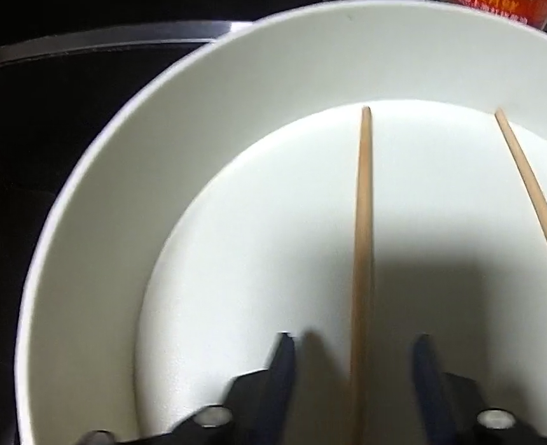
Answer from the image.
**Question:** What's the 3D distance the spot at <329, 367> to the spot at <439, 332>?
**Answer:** 0.044 metres

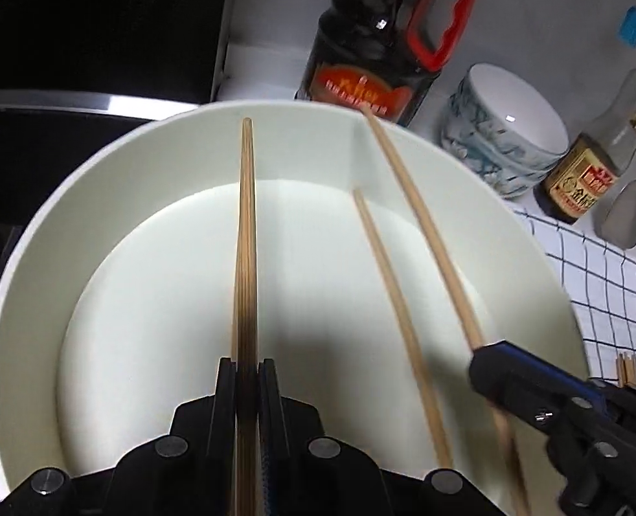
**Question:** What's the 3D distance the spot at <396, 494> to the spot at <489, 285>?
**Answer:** 0.210 metres

